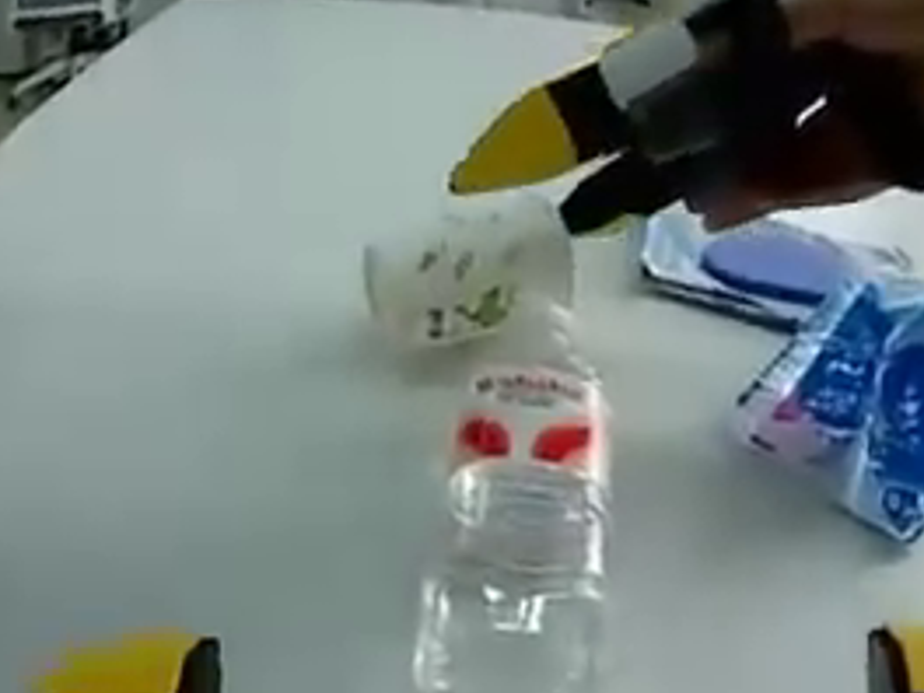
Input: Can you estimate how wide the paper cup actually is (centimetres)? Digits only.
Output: 5.4
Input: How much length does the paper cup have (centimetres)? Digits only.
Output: 9.2
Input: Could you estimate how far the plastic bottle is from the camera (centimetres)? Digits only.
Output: 18.9
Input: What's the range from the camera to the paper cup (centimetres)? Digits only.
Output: 31.6
